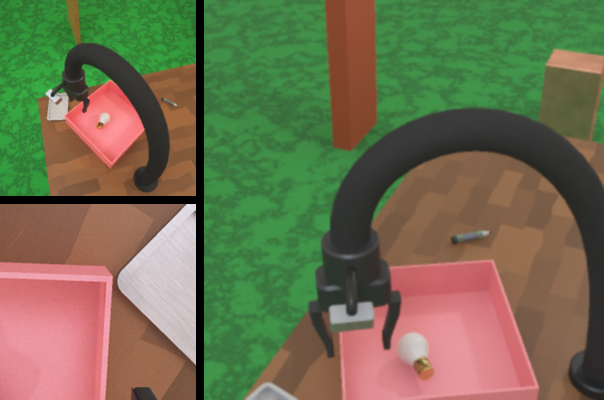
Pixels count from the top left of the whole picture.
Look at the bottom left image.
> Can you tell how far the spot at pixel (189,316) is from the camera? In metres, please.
0.253 m
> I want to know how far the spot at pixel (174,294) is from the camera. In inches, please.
9.8 in
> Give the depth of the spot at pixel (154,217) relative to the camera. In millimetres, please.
239 mm
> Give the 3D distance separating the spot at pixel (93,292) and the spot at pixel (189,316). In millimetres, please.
85 mm
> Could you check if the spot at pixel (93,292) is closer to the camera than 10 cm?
Nope
